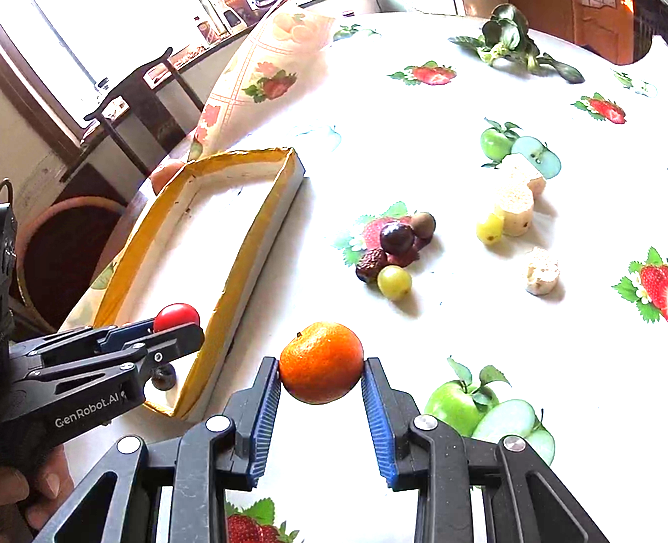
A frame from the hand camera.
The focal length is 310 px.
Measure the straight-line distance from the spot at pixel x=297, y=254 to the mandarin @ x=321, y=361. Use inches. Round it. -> 7 inches.
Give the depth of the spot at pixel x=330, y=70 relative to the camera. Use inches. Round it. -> 16 inches.
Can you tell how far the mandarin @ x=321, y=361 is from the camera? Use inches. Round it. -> 4 inches.
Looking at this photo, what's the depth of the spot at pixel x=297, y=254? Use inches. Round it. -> 11 inches.
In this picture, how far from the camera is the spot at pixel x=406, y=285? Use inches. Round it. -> 8 inches.
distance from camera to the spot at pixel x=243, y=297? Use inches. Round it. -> 10 inches.
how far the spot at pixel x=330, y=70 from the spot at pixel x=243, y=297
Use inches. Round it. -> 15 inches.
